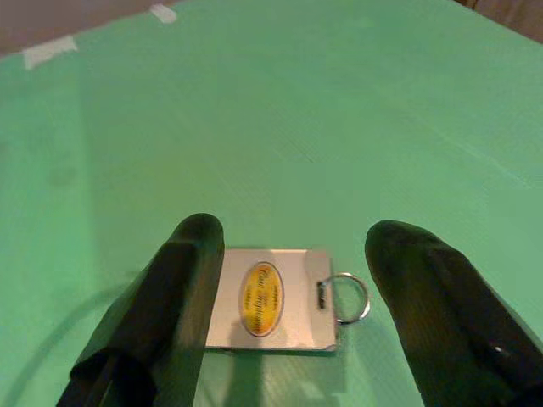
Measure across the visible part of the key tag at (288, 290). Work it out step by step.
Real size ≈ 5.2 cm
Opposite edges: (287, 349), (289, 249)
Size in the image = √((289 − 287)² + (349 − 249)²) = 100 px
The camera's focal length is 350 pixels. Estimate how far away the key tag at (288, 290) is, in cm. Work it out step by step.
Distance from the camera = focal length × real size ÷ size in the image = 350 × 5.2 ÷ 100 = 18.2 cm
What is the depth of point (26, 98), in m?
0.287
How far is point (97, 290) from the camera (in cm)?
19.1
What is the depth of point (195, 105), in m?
0.268
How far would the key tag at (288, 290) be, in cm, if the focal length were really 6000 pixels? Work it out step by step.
Distance from the camera = focal length × real size ÷ size in the image = 6000 × 5.2 ÷ 100 = 312.0 cm
